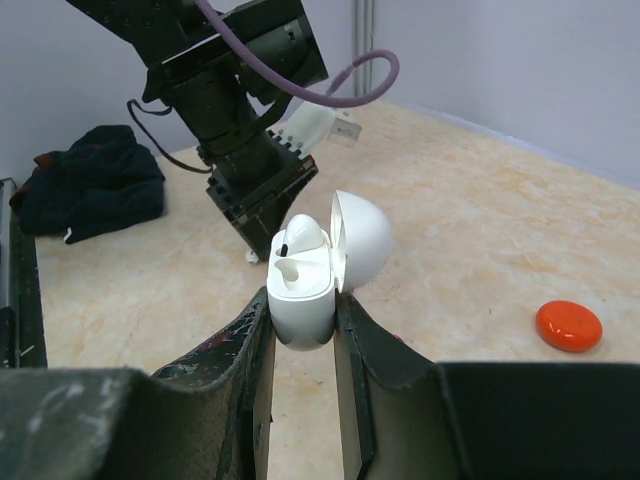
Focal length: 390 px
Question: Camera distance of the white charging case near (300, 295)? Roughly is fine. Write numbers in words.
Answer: eleven centimetres

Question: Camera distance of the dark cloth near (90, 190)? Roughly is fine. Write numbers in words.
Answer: fifty-one centimetres

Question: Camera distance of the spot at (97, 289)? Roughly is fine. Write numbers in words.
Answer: forty-two centimetres

